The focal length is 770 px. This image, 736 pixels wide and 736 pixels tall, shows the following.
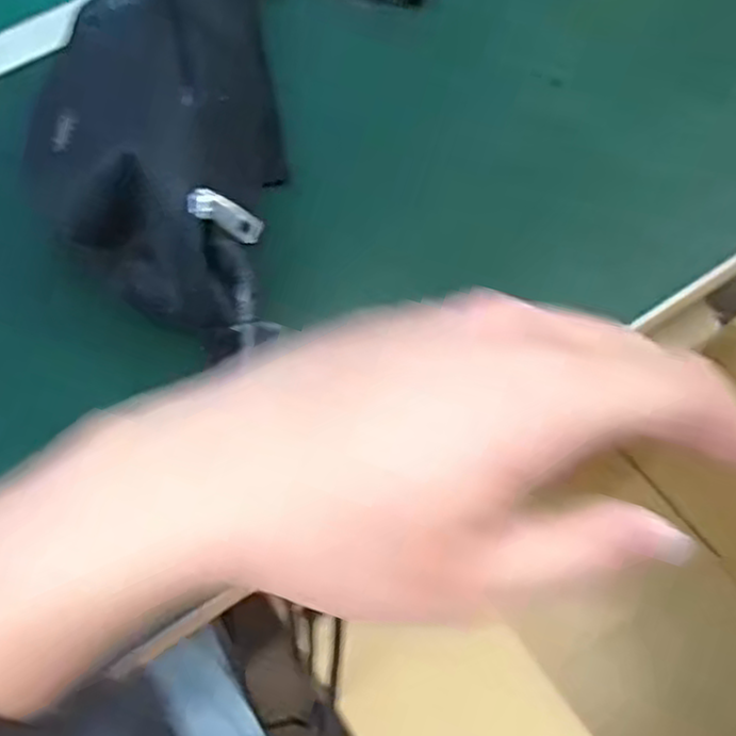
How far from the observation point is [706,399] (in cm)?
21.1

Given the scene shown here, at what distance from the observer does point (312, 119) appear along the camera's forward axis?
51.7 cm

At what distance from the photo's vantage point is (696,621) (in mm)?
810

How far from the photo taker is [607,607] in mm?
840

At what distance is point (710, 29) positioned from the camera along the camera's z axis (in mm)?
620
